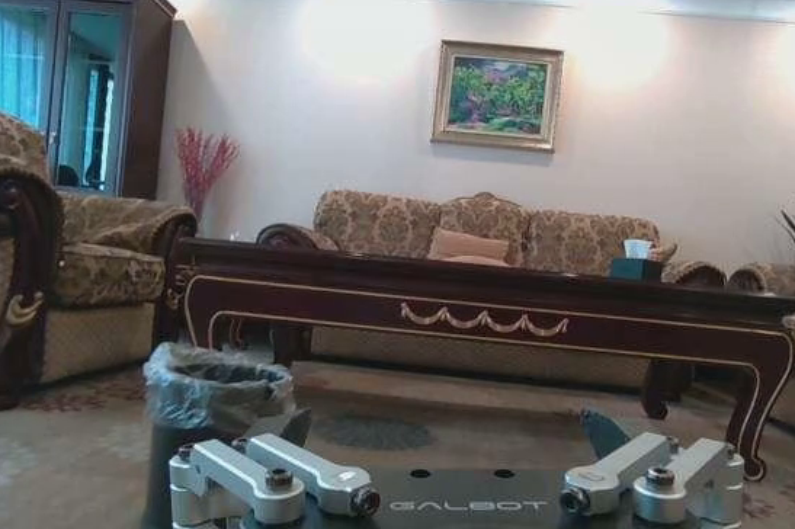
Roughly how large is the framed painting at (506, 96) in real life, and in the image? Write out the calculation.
Actual span ≈ 78.6 cm
Opposite edges: (437, 90), (559, 101)
Span in pixels = √((559 − 437)² + (101 − 90)²) = 122 px
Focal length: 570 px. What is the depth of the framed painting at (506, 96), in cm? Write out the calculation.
Distance from the camera = focal length × actual span ÷ span in pixels = 570 × 78.6 ÷ 122 = 367.2 cm
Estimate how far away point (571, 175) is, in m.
3.656
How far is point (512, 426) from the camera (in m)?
1.886
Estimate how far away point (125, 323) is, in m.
2.057
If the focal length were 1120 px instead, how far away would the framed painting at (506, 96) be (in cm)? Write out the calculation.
Distance from the camera = focal length × actual span ÷ span in pixels = 1120 × 78.6 ÷ 122 = 721.6 cm
